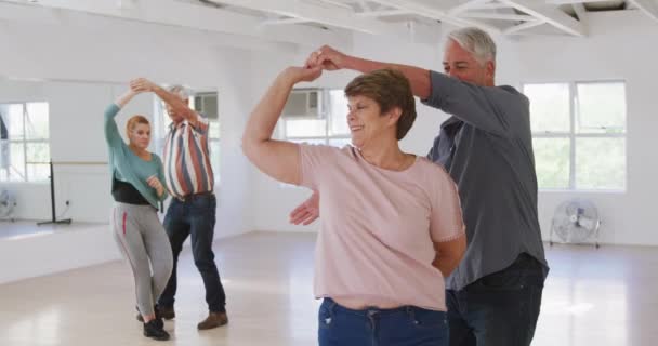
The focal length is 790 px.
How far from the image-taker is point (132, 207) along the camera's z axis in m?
5.09

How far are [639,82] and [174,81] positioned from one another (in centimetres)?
560

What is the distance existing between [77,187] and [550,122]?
19.2ft

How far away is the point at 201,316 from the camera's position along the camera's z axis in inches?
233

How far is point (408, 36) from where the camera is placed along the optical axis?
9.69 m

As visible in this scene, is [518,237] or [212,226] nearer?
[518,237]

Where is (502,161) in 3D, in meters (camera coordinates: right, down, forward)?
(0.51, -0.03, 2.30)

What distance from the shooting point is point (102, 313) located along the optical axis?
6.12 metres

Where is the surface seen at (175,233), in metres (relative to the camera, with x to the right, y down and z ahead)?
(-1.09, 0.43, 5.61)

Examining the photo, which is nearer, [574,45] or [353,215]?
[353,215]

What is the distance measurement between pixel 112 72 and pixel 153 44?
738mm

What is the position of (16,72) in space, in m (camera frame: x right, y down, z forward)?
(-3.10, -0.99, 7.84)

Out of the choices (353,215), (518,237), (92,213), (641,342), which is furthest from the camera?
(92,213)

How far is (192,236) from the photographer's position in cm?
555

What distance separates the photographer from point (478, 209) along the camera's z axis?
7.64ft

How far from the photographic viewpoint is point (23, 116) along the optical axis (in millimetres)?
8242

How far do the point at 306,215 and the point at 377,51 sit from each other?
8691 mm

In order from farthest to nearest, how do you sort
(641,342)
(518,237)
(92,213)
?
(92,213), (641,342), (518,237)

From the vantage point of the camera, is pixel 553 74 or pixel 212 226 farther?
pixel 553 74

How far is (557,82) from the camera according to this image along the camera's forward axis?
9.99m

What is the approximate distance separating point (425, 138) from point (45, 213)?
489 cm

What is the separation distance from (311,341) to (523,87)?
604 cm

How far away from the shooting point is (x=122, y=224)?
503 centimetres
